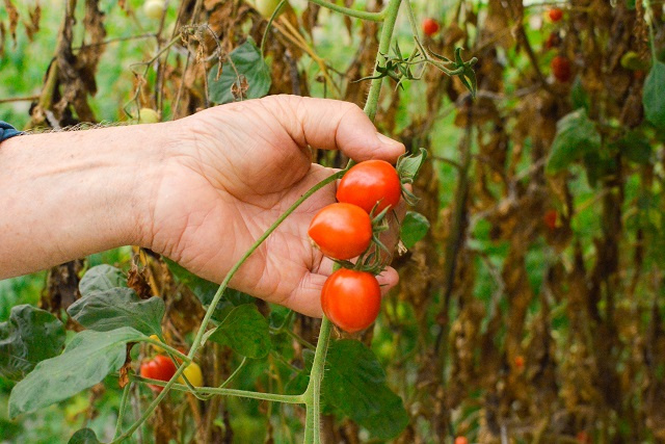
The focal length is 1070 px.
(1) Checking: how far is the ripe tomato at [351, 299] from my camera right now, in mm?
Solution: 548mm
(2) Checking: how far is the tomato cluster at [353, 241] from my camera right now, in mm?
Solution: 541mm
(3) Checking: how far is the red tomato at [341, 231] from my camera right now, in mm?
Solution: 540mm
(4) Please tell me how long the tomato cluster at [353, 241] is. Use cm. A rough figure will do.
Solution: 9cm
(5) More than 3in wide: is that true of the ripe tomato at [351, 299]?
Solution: no
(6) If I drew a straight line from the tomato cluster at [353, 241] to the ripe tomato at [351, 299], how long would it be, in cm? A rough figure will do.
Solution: 3cm
